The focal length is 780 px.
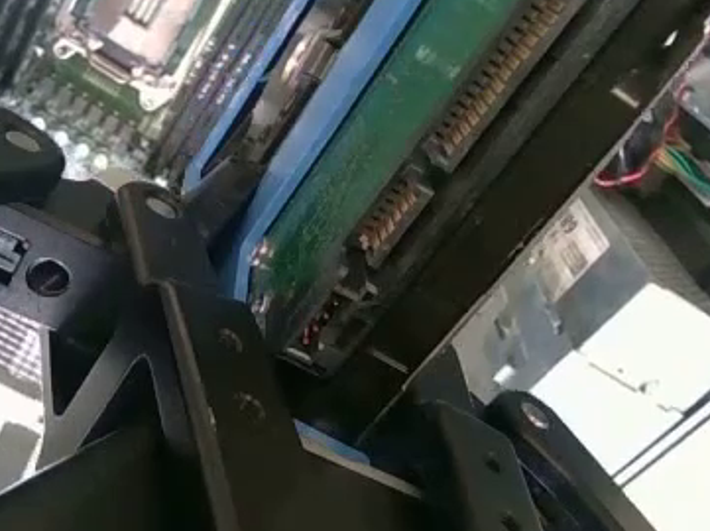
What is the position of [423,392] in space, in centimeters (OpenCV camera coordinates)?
(1.0, 1.9, 11.8)

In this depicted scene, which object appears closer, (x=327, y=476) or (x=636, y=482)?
(x=327, y=476)

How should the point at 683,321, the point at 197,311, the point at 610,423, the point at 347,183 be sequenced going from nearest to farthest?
the point at 197,311, the point at 347,183, the point at 683,321, the point at 610,423

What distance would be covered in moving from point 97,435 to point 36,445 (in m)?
0.55

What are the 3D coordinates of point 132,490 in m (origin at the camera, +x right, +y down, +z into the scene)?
(-0.022, 0.022, 0.075)

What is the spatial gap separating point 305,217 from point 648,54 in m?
0.05

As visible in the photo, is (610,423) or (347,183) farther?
(610,423)

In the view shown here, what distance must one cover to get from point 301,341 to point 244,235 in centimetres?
2.8

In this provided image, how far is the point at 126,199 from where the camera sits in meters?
0.11

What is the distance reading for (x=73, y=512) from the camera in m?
0.07

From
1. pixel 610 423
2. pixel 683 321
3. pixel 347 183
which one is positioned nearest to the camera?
pixel 347 183

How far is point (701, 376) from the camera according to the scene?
14.45 inches

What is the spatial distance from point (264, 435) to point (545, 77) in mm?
55

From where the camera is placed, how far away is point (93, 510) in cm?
7.0

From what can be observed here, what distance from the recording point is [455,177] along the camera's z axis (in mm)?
105

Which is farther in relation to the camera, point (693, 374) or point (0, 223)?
point (693, 374)

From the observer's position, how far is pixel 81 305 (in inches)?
4.20

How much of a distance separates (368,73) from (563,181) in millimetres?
37

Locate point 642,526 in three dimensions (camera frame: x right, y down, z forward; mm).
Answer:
(38, 35, 111)

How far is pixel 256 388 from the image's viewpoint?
8.6cm

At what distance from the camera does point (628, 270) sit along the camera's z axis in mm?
358

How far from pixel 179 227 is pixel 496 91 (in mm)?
48

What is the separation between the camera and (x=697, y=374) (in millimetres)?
366
